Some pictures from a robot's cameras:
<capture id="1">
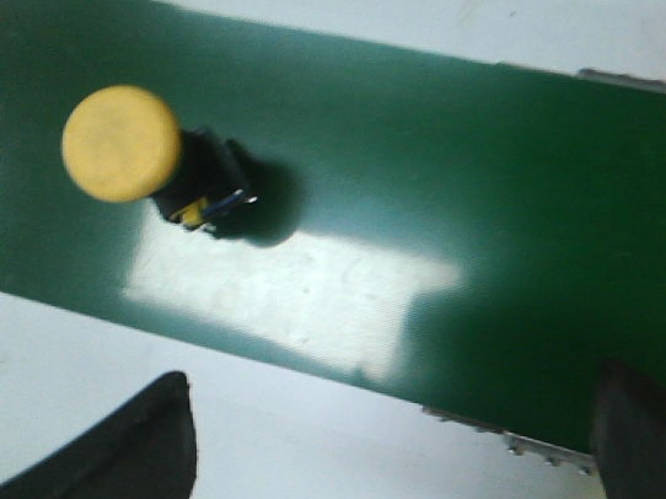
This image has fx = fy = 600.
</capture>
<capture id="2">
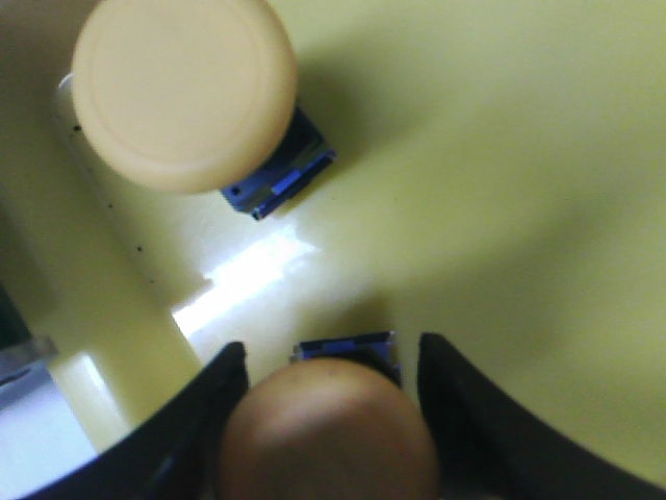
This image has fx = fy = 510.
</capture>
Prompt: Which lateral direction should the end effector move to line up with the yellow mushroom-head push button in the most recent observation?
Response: Left.

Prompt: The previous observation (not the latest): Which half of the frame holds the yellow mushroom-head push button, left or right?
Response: Left.

